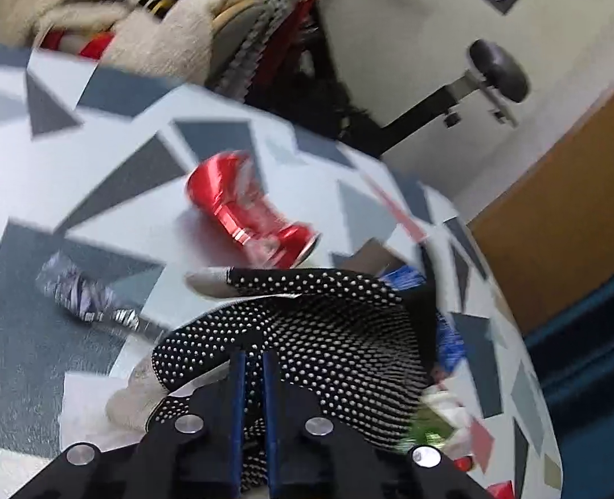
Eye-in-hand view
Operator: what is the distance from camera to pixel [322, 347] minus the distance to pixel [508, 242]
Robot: about -20.4 inches
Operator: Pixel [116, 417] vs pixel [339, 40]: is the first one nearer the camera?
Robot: yes
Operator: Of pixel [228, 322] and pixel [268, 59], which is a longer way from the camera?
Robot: pixel [268, 59]
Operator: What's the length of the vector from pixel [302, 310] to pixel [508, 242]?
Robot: about 26.4 inches
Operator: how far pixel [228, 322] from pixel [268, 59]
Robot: about 31.6 inches
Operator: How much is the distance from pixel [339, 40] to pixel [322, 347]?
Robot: about 50.4 inches
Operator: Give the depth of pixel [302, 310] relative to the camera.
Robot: about 5.5 inches
